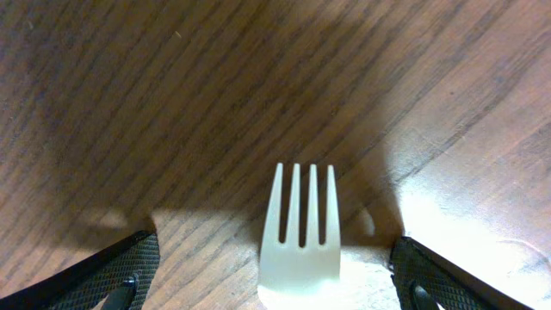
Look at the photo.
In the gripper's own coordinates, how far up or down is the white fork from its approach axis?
Down 0.5 cm

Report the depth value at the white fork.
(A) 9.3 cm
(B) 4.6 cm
A

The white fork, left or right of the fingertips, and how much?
Right 0.9 cm

